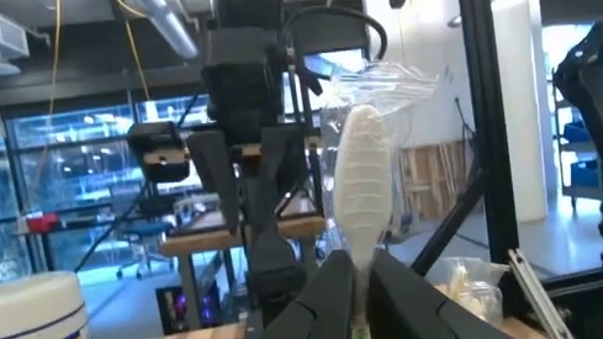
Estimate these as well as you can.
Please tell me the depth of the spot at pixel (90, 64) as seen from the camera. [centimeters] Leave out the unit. 432
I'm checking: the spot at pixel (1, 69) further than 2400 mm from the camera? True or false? true
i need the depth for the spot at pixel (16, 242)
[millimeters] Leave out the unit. 4134
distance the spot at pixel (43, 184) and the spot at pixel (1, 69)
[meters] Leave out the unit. 1.16
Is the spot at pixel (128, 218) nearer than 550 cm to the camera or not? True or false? true
